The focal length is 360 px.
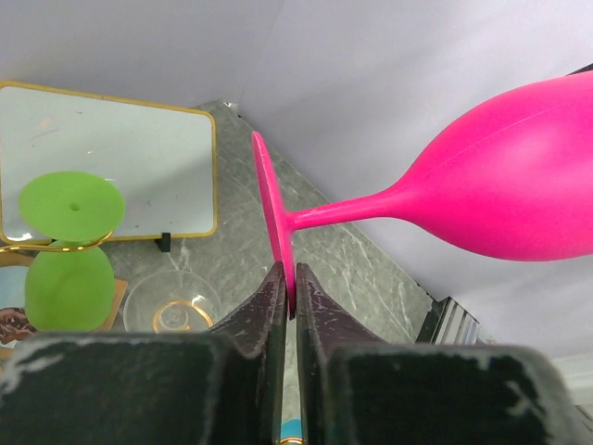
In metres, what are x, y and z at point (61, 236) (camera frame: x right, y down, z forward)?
(-0.174, 0.009, 0.268)

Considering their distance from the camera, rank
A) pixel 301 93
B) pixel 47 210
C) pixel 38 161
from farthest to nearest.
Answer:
pixel 301 93
pixel 38 161
pixel 47 210

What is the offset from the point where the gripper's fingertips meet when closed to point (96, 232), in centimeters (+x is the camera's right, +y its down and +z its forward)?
(-15.8, -1.3, 13.5)

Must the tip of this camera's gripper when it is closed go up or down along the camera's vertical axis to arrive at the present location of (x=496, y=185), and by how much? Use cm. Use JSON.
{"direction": "up", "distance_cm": 3.4}

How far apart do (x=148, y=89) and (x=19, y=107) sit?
0.247 meters

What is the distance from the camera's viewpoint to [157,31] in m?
0.582

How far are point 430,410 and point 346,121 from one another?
80.9 cm

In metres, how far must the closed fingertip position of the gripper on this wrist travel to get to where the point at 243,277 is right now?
0.496

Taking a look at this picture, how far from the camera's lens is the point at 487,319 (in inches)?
32.75

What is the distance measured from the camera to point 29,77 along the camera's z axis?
481 mm

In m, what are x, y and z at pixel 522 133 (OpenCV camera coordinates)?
(0.086, -0.035, 0.137)

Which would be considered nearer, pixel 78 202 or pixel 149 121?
pixel 78 202

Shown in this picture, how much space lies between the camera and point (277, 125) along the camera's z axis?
899mm

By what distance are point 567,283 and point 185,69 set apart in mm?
853

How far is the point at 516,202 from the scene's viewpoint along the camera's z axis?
0.453 feet

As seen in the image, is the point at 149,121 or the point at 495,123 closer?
the point at 495,123

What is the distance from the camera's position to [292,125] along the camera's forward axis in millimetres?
876

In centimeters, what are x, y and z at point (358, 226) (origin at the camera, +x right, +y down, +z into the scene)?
(15.3, 0.4, 88.9)

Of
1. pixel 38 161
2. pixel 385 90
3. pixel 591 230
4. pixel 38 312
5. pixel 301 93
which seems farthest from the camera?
pixel 301 93

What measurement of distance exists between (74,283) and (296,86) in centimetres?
64.5

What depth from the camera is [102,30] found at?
509mm

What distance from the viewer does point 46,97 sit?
48.3 cm

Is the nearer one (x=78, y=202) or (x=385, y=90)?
(x=78, y=202)

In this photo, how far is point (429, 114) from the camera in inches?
27.26

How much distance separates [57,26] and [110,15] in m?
0.073

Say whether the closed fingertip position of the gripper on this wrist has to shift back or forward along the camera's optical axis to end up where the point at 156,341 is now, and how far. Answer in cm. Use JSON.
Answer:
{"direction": "back", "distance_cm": 11.5}

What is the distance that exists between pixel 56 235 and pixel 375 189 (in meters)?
0.679
